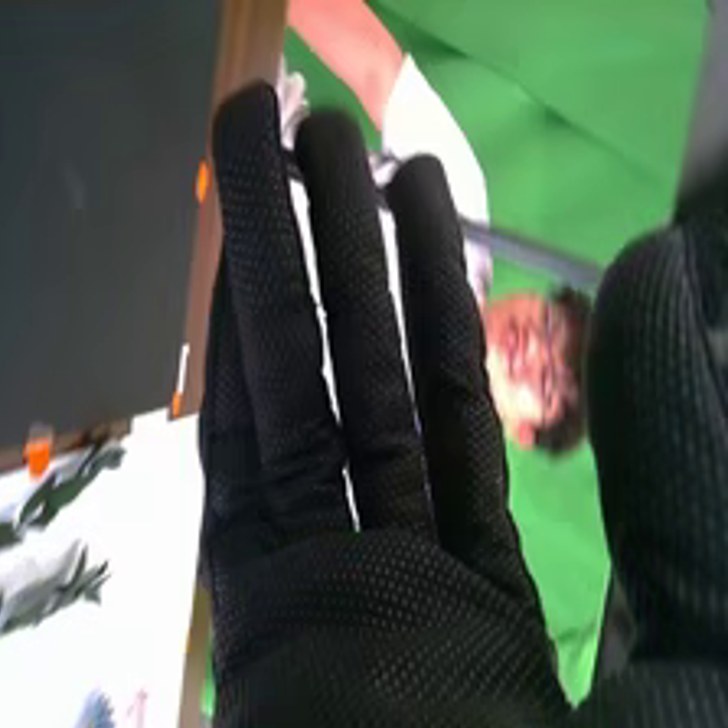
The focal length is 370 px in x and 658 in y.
Measured in 3D, the distance from the point at (494,89) to the point at (119,31) is 1.26 m.
The point at (494,89) lies at roughly 1.25 m from the camera.
Out of the point at (86,654) and the point at (625,89), closest to the camera is the point at (86,654).
The depth of the point at (1,491) is 0.19 m.
In camera coordinates, the point at (171,60) has a depth of 0.26 m.
